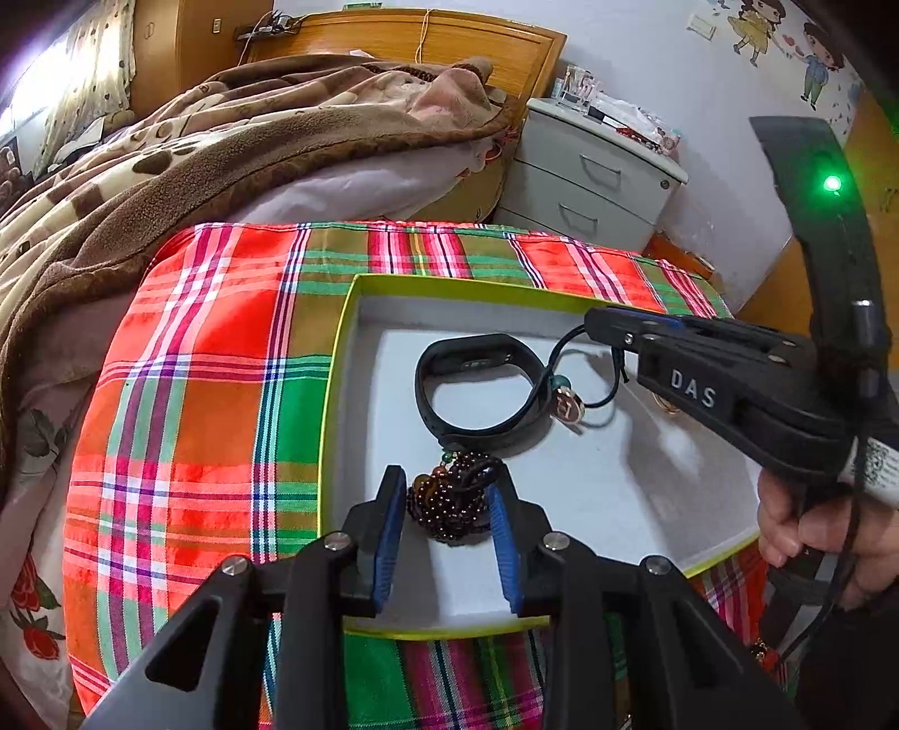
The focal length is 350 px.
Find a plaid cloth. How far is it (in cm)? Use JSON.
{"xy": [195, 467], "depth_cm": 11.7}
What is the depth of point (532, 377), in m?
0.165
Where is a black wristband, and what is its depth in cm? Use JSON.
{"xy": [478, 353], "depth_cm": 16.3}
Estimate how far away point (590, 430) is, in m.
0.167
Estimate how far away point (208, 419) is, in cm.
13.0
